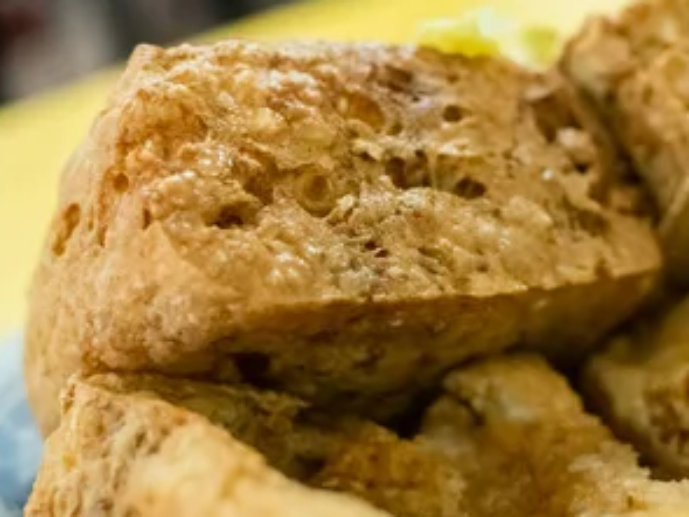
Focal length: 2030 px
- lens-to-pixel x=265, y=249 distance: 155 mm.
- the fried tofu block @ x=330, y=225 depth: 160 mm.
- depth of pixel x=442, y=153: 170 mm.
- depth at pixel x=230, y=263: 153 mm.
- lens-to-pixel x=262, y=368 distance: 160 mm.
- the fried tofu block @ x=330, y=225 → pixel x=442, y=153 length: 15 mm.
